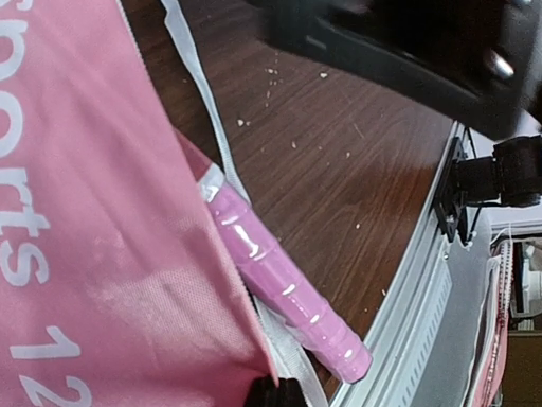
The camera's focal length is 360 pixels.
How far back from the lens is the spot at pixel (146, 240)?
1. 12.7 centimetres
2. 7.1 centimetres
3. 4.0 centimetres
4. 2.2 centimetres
1
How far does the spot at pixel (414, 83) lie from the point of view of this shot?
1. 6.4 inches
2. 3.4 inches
2
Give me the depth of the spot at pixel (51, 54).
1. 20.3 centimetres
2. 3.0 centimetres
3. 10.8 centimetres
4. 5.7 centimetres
3
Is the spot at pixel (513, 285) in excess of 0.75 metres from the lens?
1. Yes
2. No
1
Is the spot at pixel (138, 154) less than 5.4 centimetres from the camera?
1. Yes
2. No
2
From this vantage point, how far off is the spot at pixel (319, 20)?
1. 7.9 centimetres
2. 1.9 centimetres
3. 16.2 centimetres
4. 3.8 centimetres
1
